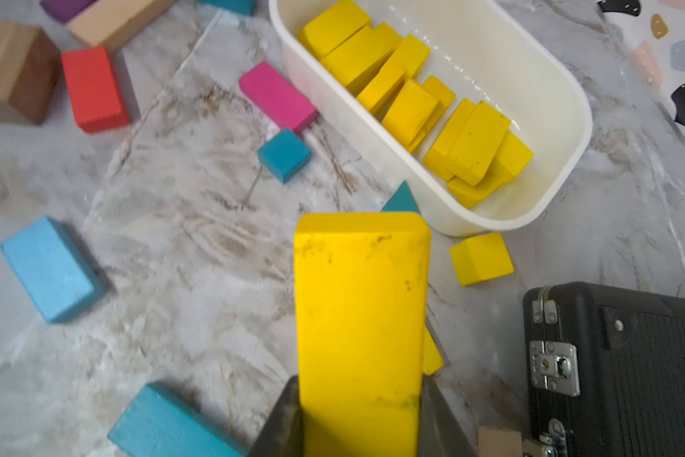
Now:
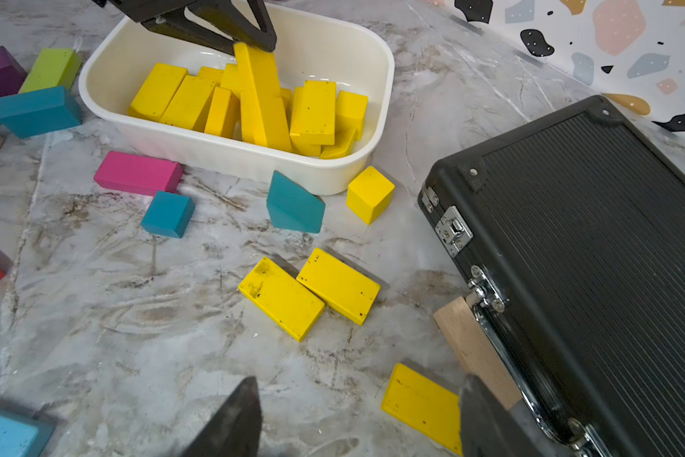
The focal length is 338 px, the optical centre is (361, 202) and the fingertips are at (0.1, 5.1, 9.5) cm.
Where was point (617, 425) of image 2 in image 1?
out of view
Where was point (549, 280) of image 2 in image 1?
out of view
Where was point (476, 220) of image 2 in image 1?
[592, 380]
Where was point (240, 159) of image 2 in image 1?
[375, 147]
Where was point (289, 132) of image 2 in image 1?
[429, 139]
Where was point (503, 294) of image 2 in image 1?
out of view
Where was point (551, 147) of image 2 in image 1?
out of view
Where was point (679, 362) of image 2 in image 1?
out of view
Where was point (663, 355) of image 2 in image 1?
out of view
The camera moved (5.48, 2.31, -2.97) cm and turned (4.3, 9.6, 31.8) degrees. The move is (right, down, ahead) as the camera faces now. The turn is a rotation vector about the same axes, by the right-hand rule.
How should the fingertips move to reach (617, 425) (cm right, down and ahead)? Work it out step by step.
In image 1: out of view, so can't triangulate
Depth by eye ≈ 19.3 cm
Right of the camera ≈ 14.7 cm
Down from the camera ≈ 11.9 cm
From the fingertips = (right, down, depth) − fingertips = (14.7, 11.9, 19.3) − (0.1, 5.1, 9.5) = (14.6, 6.8, 9.8) cm
Between the fingers? no
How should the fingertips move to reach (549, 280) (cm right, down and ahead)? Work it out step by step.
In image 1: out of view, so can't triangulate
Depth by eye ≈ 22.9 cm
Right of the camera ≈ 12.8 cm
Down from the camera ≈ 5.0 cm
From the fingertips = (right, down, depth) − fingertips = (12.8, 5.0, 22.9) − (0.1, 5.1, 9.5) = (12.7, -0.1, 13.4) cm
Between the fingers? no
